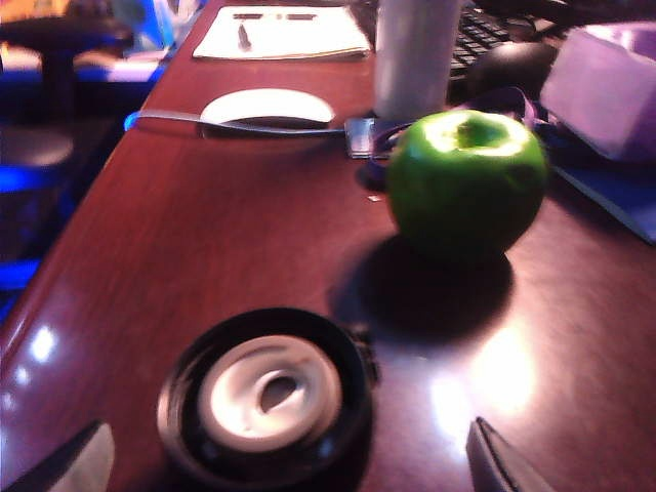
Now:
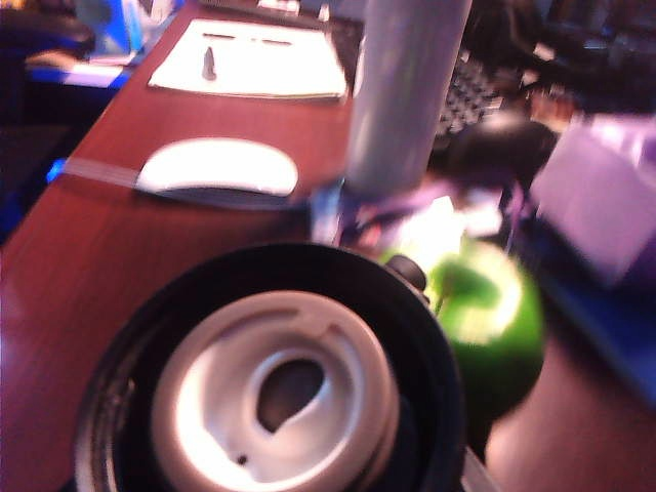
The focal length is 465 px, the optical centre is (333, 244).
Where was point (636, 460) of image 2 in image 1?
[638, 276]
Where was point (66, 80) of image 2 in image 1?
[109, 78]
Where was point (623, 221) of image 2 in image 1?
[620, 99]
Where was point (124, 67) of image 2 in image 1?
[160, 61]
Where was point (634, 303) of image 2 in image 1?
[638, 176]
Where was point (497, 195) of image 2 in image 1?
[512, 112]
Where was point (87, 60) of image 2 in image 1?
[126, 59]
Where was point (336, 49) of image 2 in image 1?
[356, 16]
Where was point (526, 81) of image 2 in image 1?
[539, 26]
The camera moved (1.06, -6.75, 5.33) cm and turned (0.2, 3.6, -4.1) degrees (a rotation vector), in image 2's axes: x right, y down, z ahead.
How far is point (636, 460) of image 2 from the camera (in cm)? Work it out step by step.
In image 1: (638, 276)
Lens distortion: small
With the camera's turn undone = (638, 276) rotated by (-0.2, -3.6, 4.1) degrees = (595, 296)
Shift in y = 296 - 460 = -164 px
Pixels from centre = 296 - 244 = 52 px
Depth = (focal length × move down - pixels from centre × move ahead) / shift = (465 × (-6.75) - 52 × 5.33) / (-164) = (-3138.75 - 277.16) / (-164) = -3415.91 / (-164) = 20.8 cm
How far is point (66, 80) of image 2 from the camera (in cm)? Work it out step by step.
In image 1: (109, 78)
Lens distortion: small
With the camera's turn undone = (109, 78) rotated by (-0.2, -3.6, 4.1) degrees = (85, 57)
Shift in y = 57 - 80 = -23 px
Pixels from centre = 57 - 244 = -187 px
Depth = (focal length × move down - pixels from centre × move ahead) / shift = (465 × (-6.75) - (-187) × 5.33) / (-23) = (-3138.75 - (-996.71)) / (-23) = -2142.04 / (-23) = 93.1 cm
